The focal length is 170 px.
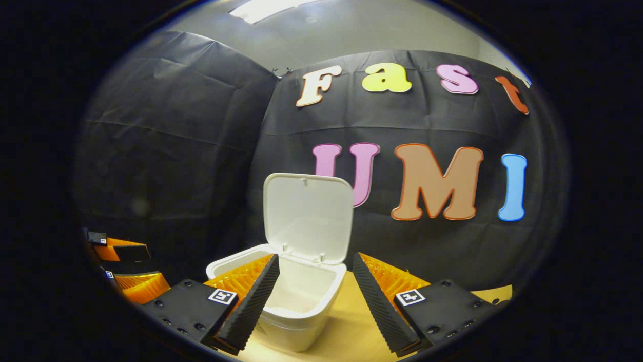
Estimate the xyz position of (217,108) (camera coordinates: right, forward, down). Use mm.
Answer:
(-688, 888, -579)

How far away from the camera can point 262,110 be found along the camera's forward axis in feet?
3.510

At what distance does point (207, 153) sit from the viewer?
2.900 ft

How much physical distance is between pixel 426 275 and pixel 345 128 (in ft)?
2.639

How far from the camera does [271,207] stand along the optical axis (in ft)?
1.249

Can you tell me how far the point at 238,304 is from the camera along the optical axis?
6.0 cm

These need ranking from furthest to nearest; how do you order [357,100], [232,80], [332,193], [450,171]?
[232,80] > [357,100] > [450,171] > [332,193]

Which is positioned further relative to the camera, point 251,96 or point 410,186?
point 251,96

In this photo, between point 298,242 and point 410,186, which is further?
point 410,186

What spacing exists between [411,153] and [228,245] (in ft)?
4.009

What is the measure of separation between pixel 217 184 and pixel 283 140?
1.663 feet

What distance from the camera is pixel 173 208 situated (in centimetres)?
70.0

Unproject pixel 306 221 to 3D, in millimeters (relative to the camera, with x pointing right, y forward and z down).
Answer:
(-31, 341, 95)

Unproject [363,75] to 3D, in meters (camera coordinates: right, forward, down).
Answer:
(0.221, 0.704, -0.632)

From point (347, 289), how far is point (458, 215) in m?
0.511

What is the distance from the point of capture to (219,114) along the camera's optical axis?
91.1cm

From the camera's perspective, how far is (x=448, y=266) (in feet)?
1.400

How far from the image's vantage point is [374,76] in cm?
67.4

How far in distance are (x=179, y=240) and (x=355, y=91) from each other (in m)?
1.346

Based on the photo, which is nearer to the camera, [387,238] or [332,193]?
[332,193]

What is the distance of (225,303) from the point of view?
52 millimetres

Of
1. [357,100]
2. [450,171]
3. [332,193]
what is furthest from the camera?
[357,100]

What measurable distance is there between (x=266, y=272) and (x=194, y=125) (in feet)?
3.745
